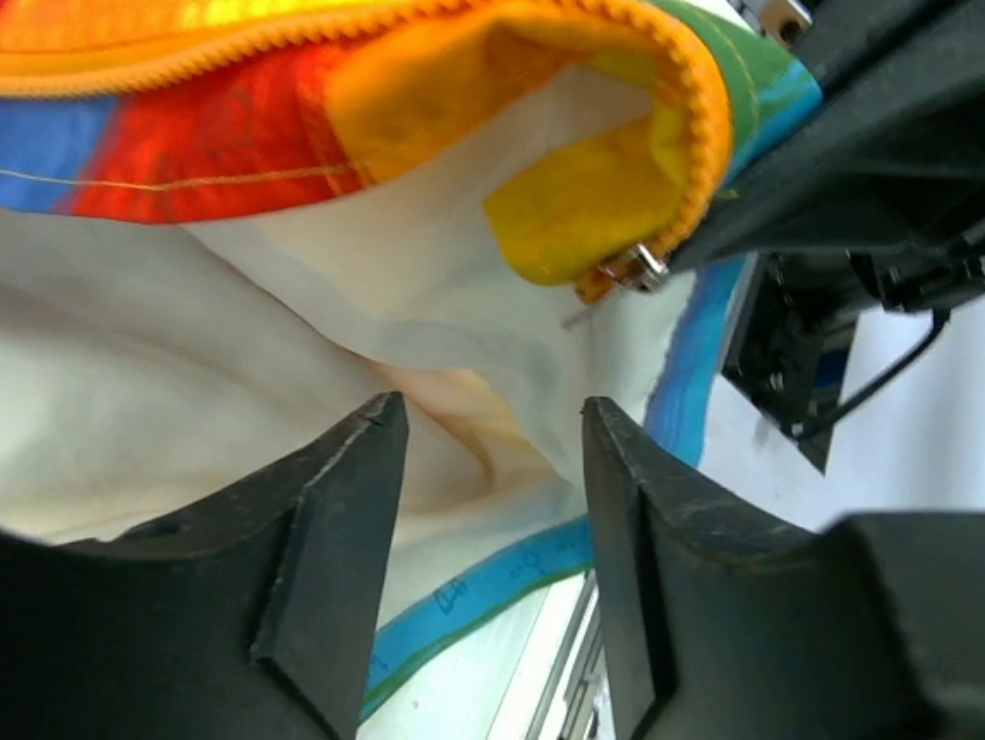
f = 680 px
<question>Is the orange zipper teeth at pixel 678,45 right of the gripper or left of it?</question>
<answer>Right</answer>
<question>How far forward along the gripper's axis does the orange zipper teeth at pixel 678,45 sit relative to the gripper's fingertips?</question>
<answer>Approx. 0.6 centimetres</answer>
